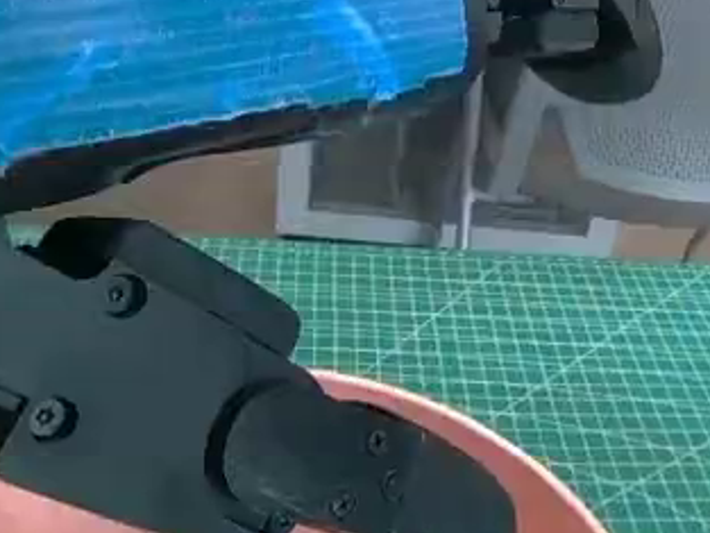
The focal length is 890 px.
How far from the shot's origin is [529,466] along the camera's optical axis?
228 millimetres

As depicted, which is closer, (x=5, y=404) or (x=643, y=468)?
(x=5, y=404)

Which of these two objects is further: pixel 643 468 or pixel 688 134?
pixel 688 134

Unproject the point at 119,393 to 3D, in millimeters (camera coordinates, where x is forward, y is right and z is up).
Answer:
(92, -23, -13)

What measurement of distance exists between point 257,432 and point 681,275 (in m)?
0.41

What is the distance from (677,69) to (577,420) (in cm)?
69.1

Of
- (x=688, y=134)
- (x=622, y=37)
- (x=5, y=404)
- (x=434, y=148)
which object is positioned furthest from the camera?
(x=434, y=148)

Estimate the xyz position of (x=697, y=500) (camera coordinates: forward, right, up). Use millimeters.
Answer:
(346, 138, -94)

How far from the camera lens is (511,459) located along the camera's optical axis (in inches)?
9.11

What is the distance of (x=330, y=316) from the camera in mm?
426

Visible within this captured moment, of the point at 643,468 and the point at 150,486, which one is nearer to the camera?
the point at 150,486

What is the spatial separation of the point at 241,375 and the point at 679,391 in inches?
13.20

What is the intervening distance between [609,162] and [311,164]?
0.69 metres

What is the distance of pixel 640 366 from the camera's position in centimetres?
41.2

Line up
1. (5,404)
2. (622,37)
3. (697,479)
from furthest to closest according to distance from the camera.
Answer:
1. (697,479)
2. (622,37)
3. (5,404)

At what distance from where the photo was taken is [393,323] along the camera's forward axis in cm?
42.5

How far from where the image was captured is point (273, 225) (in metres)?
1.80

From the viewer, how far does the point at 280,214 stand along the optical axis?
1.66 m

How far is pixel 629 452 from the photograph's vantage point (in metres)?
0.37

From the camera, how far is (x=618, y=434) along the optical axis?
37.4cm

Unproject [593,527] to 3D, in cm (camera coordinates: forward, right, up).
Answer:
(21.3, 5.8, -6.4)

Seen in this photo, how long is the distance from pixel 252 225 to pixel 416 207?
340 millimetres

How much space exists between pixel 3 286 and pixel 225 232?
171.0cm
